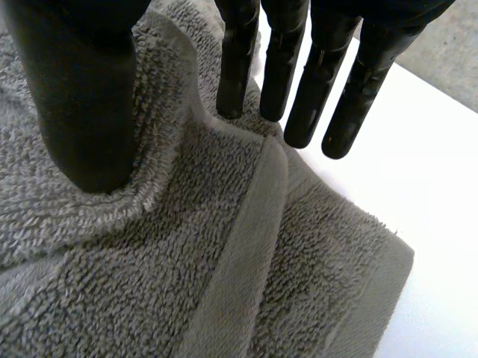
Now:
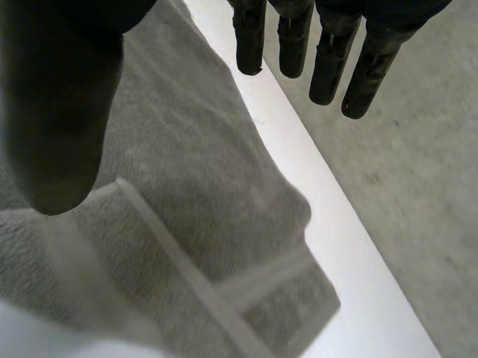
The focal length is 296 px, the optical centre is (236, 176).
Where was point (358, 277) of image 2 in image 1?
out of view
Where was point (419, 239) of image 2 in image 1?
out of view
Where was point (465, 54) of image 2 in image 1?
out of view
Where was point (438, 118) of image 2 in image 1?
out of view
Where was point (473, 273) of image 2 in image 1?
out of view
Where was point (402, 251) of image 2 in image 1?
out of view
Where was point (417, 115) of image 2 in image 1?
out of view
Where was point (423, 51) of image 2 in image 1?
out of view
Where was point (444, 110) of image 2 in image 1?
out of view
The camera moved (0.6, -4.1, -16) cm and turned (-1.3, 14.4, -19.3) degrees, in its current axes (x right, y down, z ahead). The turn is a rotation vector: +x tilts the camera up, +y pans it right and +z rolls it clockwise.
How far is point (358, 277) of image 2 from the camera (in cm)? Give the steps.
Same point in image 1: out of view, so can't triangulate
Depth ≈ 49.6 cm
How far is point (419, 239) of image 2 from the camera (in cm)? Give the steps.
Same point in image 1: out of view, so can't triangulate
Depth ≈ 58.7 cm
